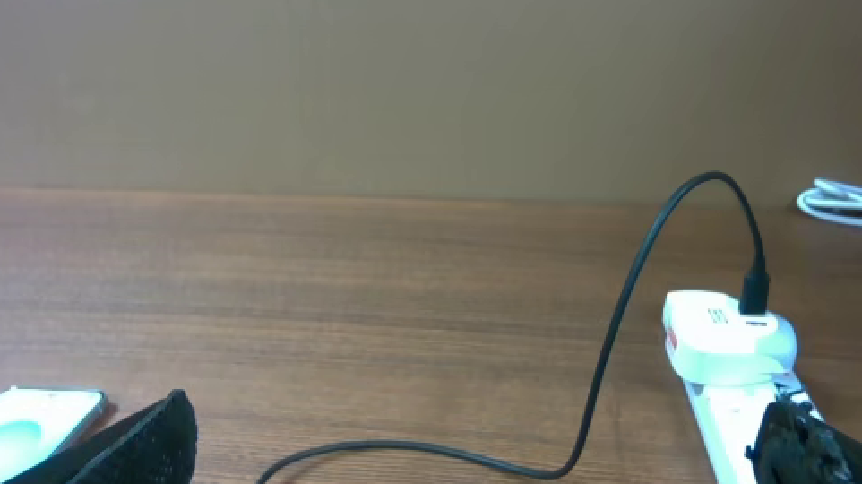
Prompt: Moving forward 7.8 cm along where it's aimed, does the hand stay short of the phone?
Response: Yes

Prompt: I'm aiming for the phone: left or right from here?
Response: My answer: left.

